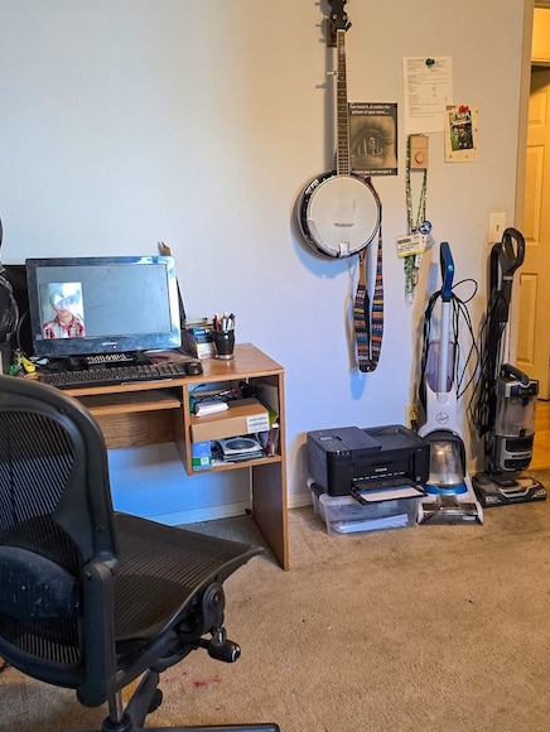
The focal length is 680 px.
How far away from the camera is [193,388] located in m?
2.52

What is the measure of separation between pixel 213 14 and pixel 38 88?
0.69 m

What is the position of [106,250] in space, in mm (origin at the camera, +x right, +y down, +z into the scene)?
(-620, -427, 2560)

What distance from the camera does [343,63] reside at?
2597 millimetres

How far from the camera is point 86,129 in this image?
248cm

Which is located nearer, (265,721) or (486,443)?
(265,721)

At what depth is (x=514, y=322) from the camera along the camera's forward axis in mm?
3094

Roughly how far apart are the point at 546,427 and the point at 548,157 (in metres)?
1.69

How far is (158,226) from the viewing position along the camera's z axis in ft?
8.53

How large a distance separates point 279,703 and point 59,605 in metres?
0.86

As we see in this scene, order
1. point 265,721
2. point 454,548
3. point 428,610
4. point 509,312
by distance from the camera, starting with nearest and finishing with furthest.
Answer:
point 265,721 → point 428,610 → point 454,548 → point 509,312

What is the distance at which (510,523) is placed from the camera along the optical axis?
8.89ft

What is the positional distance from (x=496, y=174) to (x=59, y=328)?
75.9 inches

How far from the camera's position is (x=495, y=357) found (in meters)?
2.99

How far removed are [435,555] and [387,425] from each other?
0.68 m

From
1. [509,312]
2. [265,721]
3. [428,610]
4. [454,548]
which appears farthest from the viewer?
[509,312]

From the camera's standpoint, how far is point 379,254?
2846 mm

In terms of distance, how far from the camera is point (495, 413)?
9.69 feet

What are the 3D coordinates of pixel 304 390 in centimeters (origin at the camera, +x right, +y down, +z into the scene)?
(13, 11, 290)

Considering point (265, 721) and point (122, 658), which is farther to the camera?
point (265, 721)

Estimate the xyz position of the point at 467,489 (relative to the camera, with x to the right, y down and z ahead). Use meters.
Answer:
(0.82, 0.52, 2.82)

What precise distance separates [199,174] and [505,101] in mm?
1358

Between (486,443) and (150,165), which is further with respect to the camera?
(486,443)
